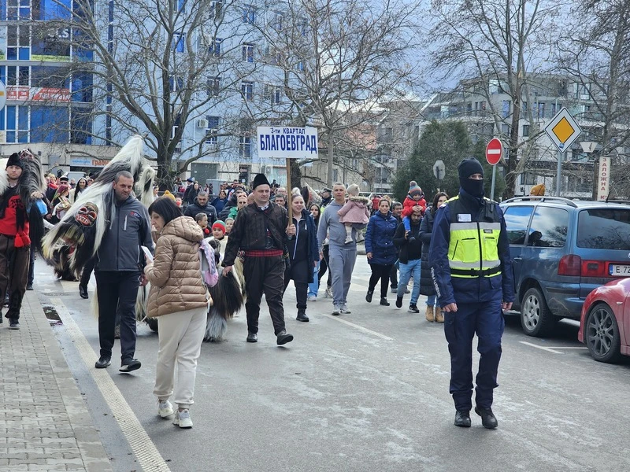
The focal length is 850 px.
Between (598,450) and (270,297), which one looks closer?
(598,450)

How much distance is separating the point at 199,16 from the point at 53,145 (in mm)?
8020

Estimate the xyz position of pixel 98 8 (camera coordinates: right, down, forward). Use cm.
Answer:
(-879, -927, 3450)

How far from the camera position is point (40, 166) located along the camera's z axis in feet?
33.0

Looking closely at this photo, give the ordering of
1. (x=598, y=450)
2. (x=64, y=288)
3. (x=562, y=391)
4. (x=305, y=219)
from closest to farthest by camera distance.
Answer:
(x=598, y=450) < (x=562, y=391) < (x=305, y=219) < (x=64, y=288)

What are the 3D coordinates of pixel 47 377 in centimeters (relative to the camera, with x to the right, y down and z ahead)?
(-233, 124, 740)

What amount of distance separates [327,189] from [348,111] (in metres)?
6.26

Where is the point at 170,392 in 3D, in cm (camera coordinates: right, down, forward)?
(-112, 122, 659)

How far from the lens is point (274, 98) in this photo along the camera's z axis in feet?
101

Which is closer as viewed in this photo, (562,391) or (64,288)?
(562,391)

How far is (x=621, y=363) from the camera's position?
9.52 metres

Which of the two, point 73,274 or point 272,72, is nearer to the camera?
point 73,274

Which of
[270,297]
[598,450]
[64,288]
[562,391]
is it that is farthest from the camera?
[64,288]

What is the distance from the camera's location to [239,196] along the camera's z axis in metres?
13.7

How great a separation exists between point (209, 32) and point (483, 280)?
3123cm

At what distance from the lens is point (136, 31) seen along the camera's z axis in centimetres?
3431

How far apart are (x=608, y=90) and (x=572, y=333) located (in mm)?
20362

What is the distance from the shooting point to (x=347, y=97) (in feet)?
88.7

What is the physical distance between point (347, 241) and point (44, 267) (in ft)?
28.1

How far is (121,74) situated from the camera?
33969mm

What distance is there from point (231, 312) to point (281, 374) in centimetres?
227

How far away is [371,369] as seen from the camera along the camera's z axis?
28.7 feet

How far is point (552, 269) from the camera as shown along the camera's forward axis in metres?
10.8
